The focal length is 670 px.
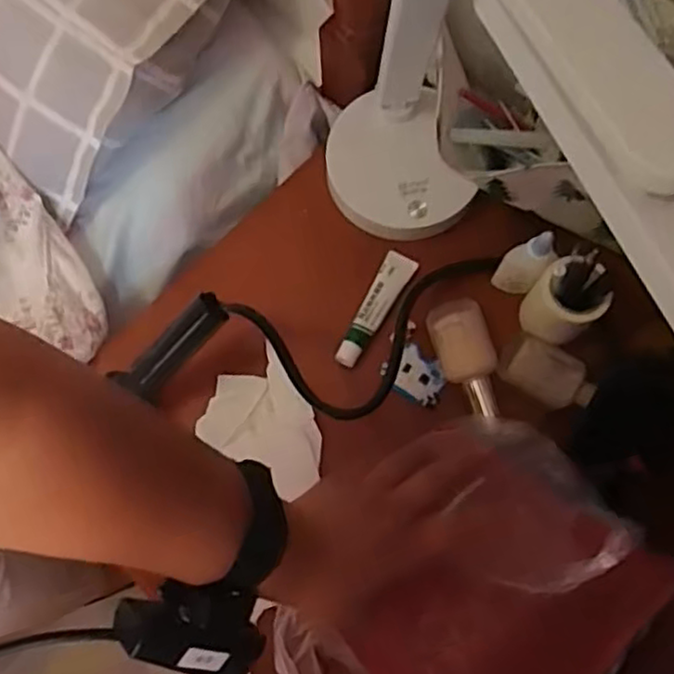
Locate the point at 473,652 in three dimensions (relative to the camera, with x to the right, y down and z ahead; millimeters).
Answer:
(87, 201, 430)

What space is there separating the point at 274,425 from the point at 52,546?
31.3 centimetres

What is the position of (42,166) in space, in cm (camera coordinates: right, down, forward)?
(-26.9, -15.6, 61.6)

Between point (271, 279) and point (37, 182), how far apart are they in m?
0.236

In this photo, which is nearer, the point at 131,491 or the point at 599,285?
the point at 131,491

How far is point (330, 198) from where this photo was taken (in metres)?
0.614

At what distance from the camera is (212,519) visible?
298 millimetres

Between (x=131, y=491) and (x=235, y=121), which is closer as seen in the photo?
(x=131, y=491)

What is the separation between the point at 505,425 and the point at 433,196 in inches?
8.35

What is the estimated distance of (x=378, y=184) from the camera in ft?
1.983

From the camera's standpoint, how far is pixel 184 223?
0.672 metres

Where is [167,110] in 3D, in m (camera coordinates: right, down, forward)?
(-0.164, -0.218, 0.651)

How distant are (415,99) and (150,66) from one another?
23.3cm

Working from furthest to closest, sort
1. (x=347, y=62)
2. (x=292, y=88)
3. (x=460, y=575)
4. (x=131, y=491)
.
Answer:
1. (x=292, y=88)
2. (x=347, y=62)
3. (x=460, y=575)
4. (x=131, y=491)

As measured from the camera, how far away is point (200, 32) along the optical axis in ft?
2.021

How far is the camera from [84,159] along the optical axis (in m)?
0.609

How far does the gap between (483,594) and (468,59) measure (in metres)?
0.495

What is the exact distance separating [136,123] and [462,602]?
508 mm

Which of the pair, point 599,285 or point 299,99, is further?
point 299,99

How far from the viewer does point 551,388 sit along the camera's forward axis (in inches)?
21.92

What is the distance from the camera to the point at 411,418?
1.883 ft

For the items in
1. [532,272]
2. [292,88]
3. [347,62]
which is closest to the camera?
[532,272]

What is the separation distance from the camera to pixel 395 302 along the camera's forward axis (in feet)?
1.929
